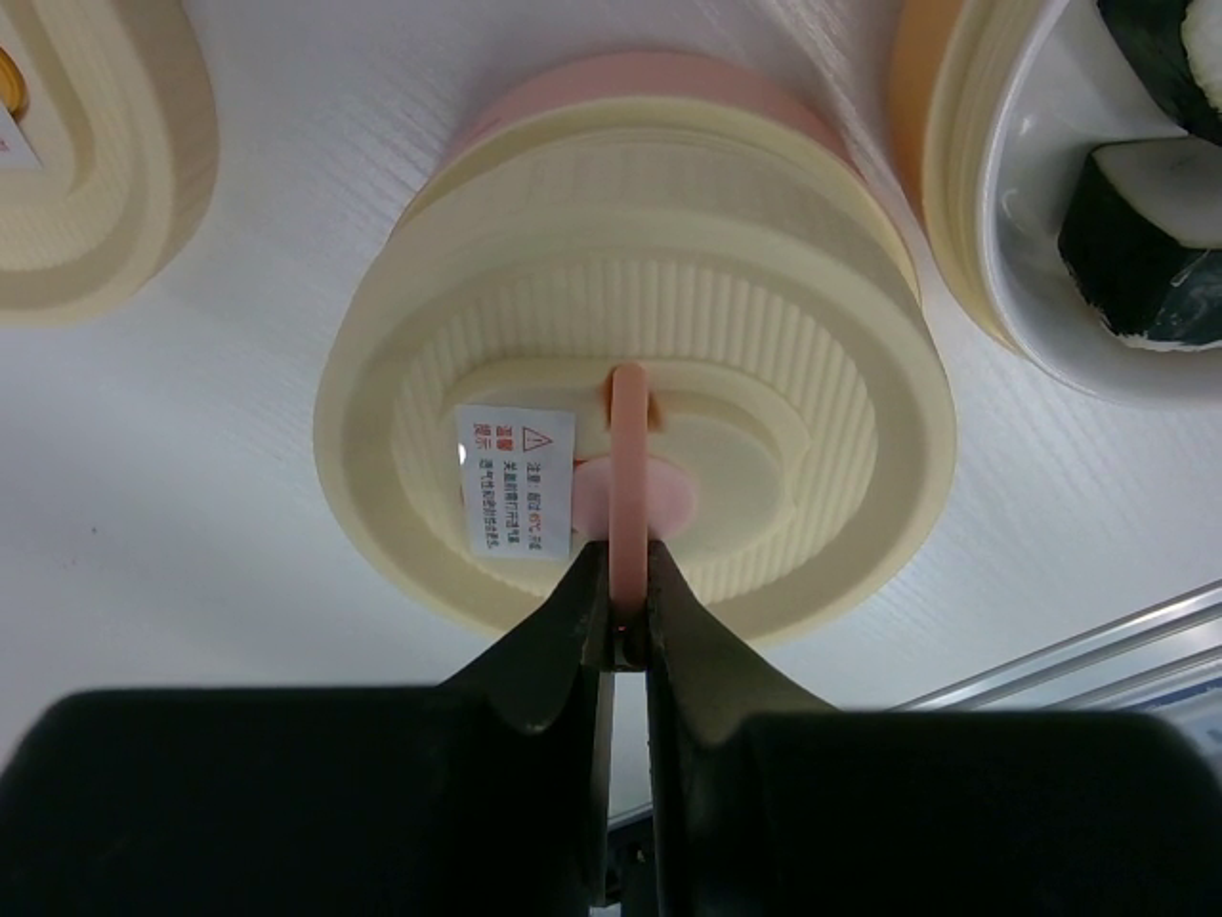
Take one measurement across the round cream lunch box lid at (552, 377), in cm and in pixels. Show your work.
True size ≈ 10.5 cm
Endpoints: (324, 371), (947, 390)
Size in pixels = √((947 − 324)² + (390 − 371)²) = 623 px
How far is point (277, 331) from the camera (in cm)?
20.4
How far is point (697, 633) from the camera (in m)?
0.093
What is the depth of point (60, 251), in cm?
17.6
